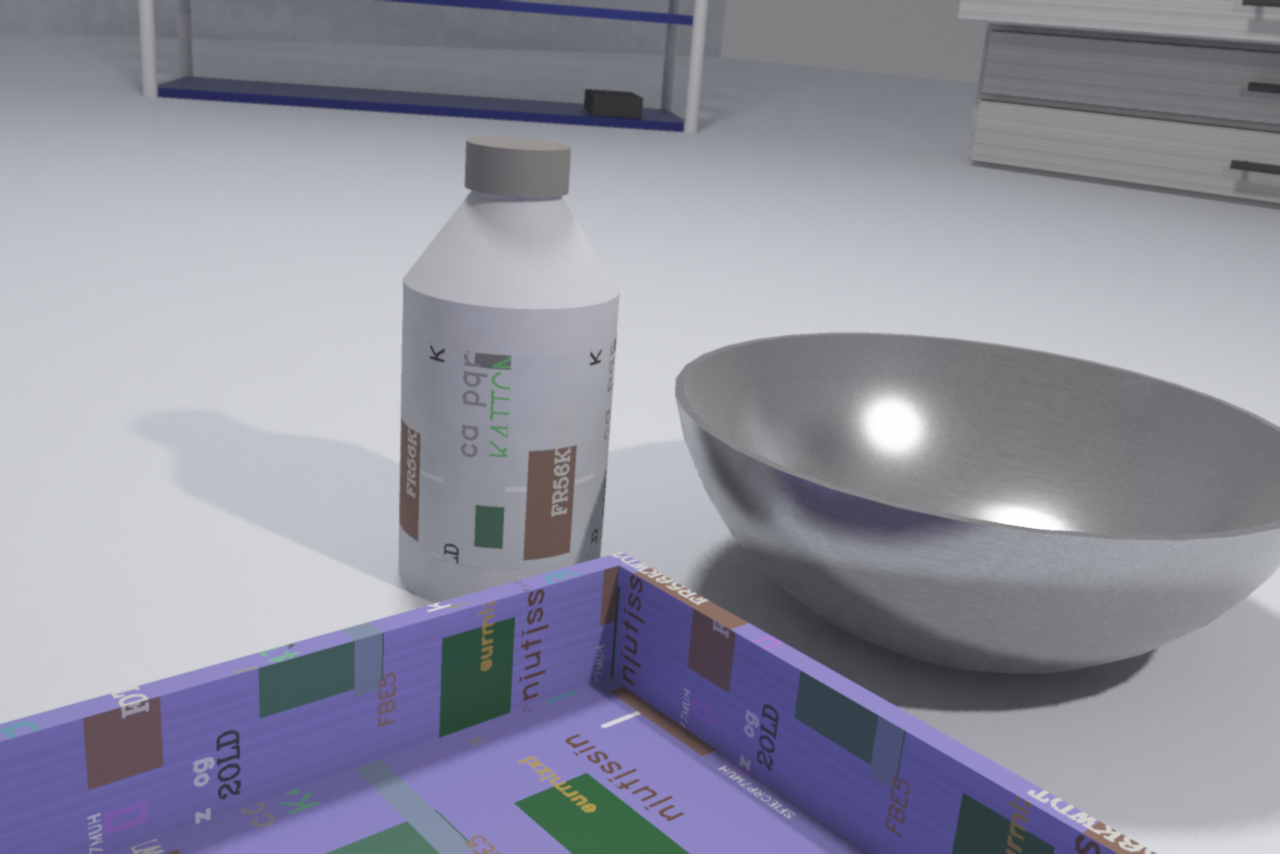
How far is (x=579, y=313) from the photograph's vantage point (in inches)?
13.77

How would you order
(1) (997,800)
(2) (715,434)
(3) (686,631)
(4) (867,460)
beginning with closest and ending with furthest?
(1) (997,800)
(3) (686,631)
(2) (715,434)
(4) (867,460)

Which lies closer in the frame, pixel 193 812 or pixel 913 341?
pixel 193 812

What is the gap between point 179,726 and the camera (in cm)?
25.5

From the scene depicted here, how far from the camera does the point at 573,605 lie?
12.53 inches

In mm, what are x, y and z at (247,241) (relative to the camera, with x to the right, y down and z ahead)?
(-271, -128, 864)

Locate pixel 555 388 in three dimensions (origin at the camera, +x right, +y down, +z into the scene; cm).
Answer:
(-2.4, -1.1, 35.3)

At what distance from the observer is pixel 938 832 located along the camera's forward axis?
256 millimetres

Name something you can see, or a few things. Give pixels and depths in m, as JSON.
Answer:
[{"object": "bowl", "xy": [989, 467], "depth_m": 0.456}]

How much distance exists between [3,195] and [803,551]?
33.51 inches

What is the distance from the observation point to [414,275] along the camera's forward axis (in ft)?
1.17

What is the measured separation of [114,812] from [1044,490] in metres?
0.32

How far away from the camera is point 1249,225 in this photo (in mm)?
1364

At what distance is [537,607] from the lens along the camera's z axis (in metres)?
0.31

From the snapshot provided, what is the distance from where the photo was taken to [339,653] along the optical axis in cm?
27.5

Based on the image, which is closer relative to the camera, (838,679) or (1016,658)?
(838,679)

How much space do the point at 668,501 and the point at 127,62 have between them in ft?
7.49

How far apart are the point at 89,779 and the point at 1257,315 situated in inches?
33.79
